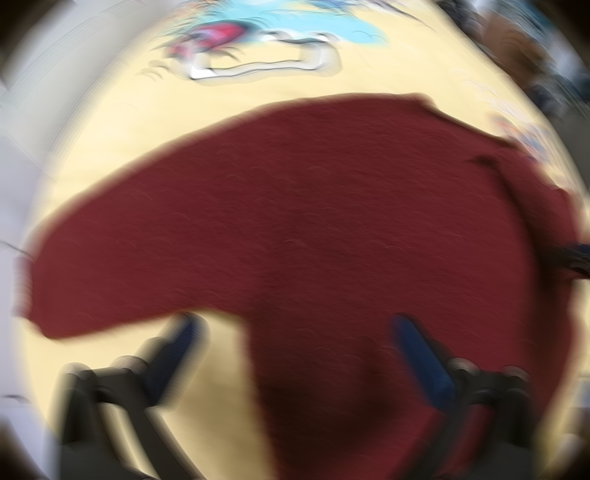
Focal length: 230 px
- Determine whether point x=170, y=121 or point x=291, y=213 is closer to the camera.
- Point x=291, y=213
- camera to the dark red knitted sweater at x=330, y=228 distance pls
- About 16.3 cm
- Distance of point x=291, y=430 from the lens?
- About 12.2 cm
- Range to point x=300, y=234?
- About 16.0 cm
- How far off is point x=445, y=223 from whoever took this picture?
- About 16.9 cm
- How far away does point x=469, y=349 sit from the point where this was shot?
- About 13.7 cm
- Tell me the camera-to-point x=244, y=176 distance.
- About 17.2 cm
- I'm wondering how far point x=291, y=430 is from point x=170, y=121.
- About 34.0 cm
